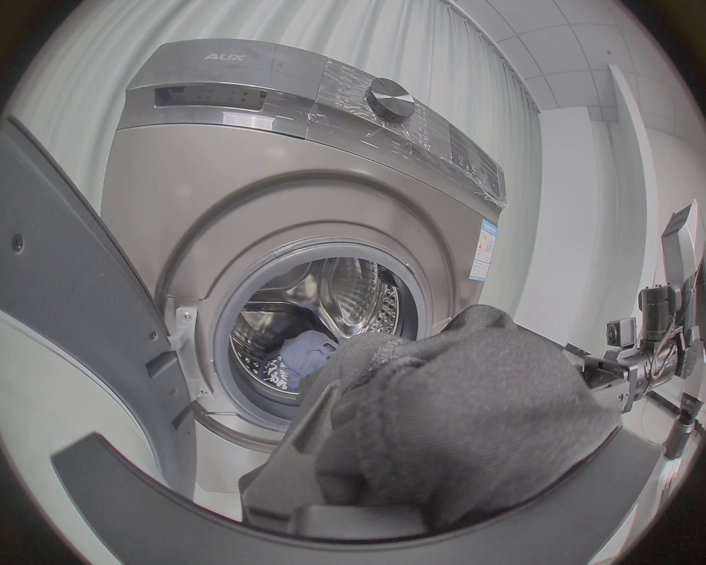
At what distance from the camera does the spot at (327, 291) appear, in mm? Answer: 531
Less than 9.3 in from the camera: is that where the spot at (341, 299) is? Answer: no
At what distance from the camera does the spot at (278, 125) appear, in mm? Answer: 143
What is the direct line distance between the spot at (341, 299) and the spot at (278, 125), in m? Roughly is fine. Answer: 0.47
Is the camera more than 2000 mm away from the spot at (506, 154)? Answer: no
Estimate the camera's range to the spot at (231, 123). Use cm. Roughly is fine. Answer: 13
